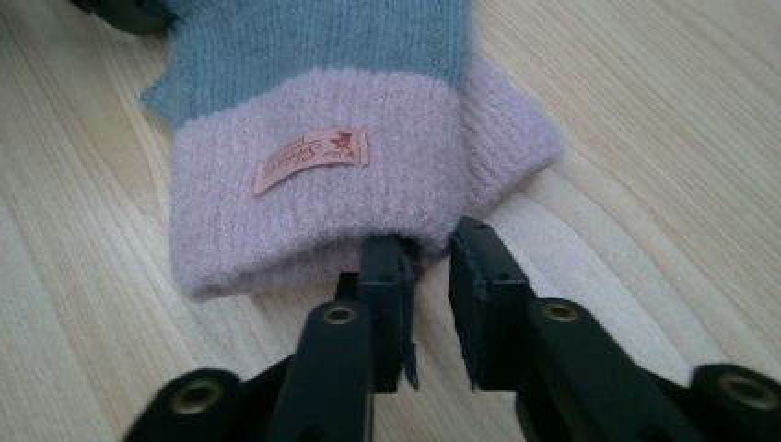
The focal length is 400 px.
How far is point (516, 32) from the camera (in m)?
0.160
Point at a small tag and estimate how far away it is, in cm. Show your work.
Pixel: (328, 146)
Opposite edges: (256, 171), (365, 141)
Size in pixels = √((365 - 256)² + (171 - 141)²) = 113 px
Actual size ≈ 2.7 cm
Distance = focal length × actual size / size in pixels = 400 × 2.7 / 113 = 9.6 cm
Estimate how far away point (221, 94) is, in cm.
11.8
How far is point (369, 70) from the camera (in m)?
0.108
